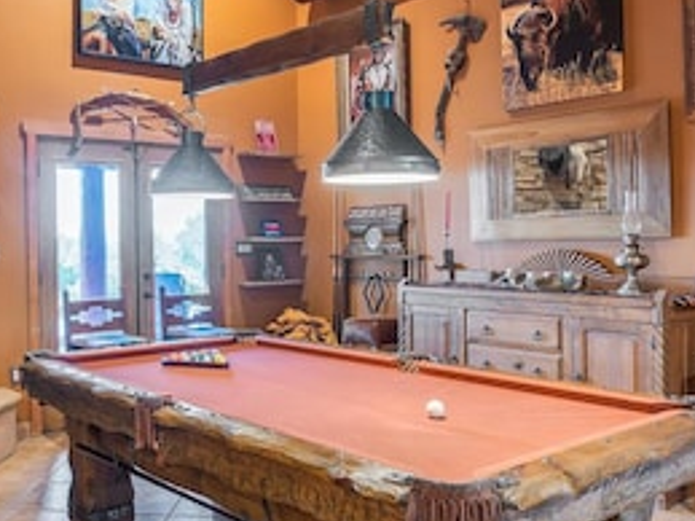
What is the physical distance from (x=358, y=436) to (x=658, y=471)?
868mm

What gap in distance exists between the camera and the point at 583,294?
4.36 metres

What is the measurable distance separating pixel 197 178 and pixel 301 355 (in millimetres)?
1072

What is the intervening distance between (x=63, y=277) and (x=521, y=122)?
11.8 feet

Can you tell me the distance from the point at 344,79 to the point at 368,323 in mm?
2246

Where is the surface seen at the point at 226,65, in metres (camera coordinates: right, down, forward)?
(-0.61, -0.96, 3.41)

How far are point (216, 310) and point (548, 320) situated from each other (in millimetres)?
2947

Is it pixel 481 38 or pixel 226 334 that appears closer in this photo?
pixel 226 334

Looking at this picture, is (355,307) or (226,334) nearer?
(226,334)

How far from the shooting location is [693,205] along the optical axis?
4463 mm

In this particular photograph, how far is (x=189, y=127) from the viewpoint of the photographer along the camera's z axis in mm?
3835

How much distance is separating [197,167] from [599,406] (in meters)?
2.19

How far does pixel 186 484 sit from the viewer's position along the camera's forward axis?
2.46 meters

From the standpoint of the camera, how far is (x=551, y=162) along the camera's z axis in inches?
197

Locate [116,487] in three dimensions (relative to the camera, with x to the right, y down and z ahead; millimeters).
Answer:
(-1165, 1121, 3446)

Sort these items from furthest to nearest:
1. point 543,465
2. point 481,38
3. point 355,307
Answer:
point 355,307 → point 481,38 → point 543,465

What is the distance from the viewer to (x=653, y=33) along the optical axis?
4.59 m

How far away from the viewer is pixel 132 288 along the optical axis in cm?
571

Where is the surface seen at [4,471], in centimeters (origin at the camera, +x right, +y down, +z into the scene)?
(-221, 134, 432)

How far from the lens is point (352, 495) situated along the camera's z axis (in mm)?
1864

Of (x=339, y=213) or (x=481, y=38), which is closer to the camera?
(x=481, y=38)

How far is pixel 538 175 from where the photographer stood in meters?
5.07

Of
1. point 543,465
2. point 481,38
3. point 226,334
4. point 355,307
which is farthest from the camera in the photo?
point 355,307
